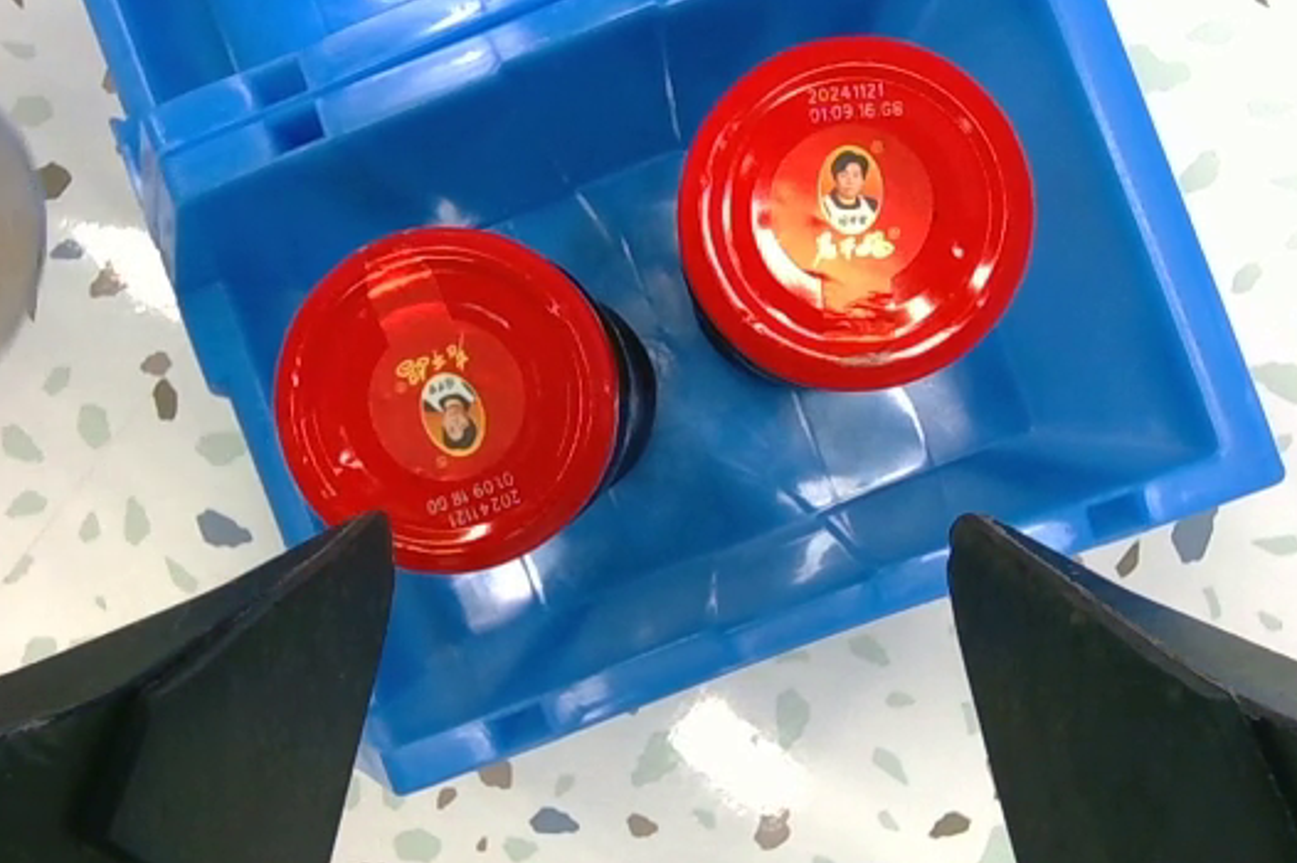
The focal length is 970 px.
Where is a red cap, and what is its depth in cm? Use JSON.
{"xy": [859, 178], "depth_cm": 17.7}
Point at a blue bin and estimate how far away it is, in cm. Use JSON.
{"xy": [523, 99], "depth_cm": 22.6}
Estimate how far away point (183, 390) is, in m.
0.325
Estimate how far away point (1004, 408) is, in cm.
30.6
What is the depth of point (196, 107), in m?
0.210
